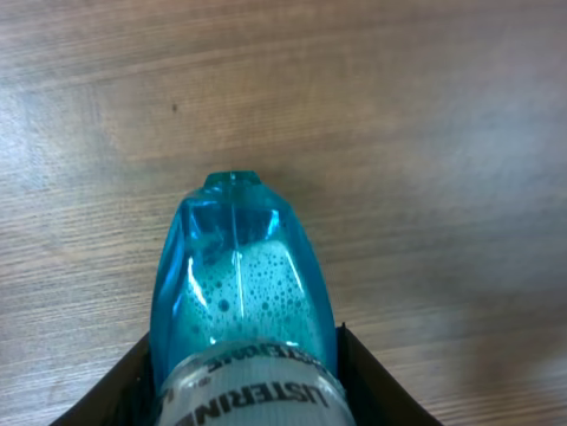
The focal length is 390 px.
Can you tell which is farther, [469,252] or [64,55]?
[469,252]

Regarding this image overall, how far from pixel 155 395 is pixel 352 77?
7.41 inches

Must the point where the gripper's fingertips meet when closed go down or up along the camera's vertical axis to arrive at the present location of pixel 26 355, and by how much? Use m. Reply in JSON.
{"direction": "down", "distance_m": 0.051}

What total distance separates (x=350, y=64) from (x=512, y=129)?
0.348ft

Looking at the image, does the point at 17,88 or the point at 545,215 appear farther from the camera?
the point at 545,215

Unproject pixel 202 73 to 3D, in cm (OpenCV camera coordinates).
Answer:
(-4.3, -7.4, 20.1)

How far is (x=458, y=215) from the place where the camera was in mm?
243

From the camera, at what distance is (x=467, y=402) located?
27.4 cm

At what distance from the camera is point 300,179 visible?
0.22m

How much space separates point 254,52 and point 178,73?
0.137 ft

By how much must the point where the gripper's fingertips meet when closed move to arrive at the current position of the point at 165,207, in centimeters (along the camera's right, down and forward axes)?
(-5.7, -3.7, 11.7)

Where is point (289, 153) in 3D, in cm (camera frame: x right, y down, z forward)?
(0.3, -3.4, 21.7)

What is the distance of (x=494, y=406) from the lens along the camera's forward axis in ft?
0.91

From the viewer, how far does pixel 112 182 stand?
0.20 m

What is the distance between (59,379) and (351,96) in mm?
241

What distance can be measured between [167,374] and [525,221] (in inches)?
9.76

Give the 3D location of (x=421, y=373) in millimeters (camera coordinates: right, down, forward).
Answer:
(91, 107, 263)

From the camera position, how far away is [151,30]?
192 mm

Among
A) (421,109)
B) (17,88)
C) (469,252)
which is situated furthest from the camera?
(469,252)

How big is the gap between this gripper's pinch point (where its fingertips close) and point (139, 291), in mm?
146

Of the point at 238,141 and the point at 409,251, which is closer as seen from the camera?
the point at 238,141

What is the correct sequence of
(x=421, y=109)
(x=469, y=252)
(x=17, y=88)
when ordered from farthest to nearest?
(x=469, y=252)
(x=421, y=109)
(x=17, y=88)

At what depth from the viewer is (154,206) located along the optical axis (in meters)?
0.21

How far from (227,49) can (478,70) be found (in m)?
0.14

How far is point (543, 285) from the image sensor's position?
263 mm

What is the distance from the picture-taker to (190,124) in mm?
205

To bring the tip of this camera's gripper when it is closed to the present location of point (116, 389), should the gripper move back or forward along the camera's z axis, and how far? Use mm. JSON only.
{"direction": "back", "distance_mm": 32}
